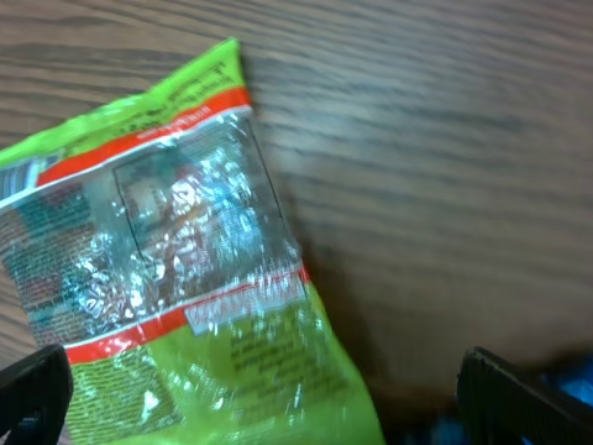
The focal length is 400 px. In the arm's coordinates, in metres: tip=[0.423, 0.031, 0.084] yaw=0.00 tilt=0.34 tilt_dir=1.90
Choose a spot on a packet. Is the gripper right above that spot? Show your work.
Packet: pixel (126, 205)
Spot straight below the gripper: (279, 297)
Error right in the picture ≈ -0.059 m
Error up in the picture ≈ 0.034 m
Picture right, in the arm's axes = (cos(yaw), sin(yaw)) = (cos(0.00), sin(0.00)) = (1.000, 0.000)
Picture up, in the arm's axes = (-sin(yaw), cos(yaw)) = (0.000, 1.000)
Move = error right * picture right + error up * picture up = -0.059 * (1.000, 0.000) + 0.034 * (0.000, 1.000) = (-0.059, 0.034) m
New position = tip + move = (0.423, 0.031) + (-0.059, 0.034) = (0.364, 0.065) m
Length of the move = sqrt((-0.059)^2 + 0.034^2) = 0.068 m
Lined up (within 0.02 m)? 0.068 >= 0.02, so no
